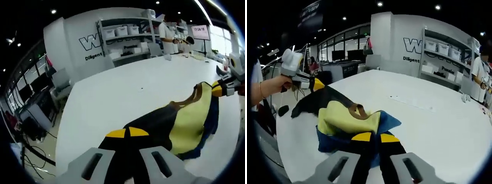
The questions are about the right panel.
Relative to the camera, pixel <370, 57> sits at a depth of 2.19 meters.
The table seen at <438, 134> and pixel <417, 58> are 2.46 meters apart.
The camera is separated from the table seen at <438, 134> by 0.20 meters.
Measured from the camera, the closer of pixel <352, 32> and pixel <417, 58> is pixel <417, 58>.
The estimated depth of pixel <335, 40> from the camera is 3.56 meters.
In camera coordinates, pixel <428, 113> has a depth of 0.30 meters.
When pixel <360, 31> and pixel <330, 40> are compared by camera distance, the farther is pixel <330, 40>.
